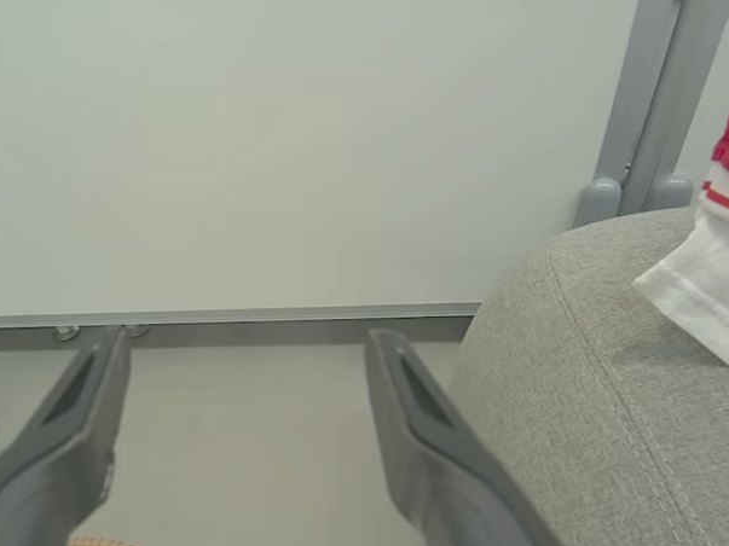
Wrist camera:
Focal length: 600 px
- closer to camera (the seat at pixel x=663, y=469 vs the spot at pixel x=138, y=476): The seat at pixel x=663, y=469.
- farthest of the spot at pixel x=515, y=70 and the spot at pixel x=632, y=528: The spot at pixel x=515, y=70.
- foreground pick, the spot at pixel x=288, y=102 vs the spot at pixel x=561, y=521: The spot at pixel x=561, y=521.
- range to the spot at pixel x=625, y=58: 62.3cm.
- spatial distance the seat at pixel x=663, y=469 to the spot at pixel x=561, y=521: 4.9cm.
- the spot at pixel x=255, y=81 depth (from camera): 58.8cm.
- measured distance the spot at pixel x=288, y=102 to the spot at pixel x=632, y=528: 47.7cm.
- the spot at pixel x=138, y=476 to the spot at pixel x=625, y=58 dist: 64.5cm.
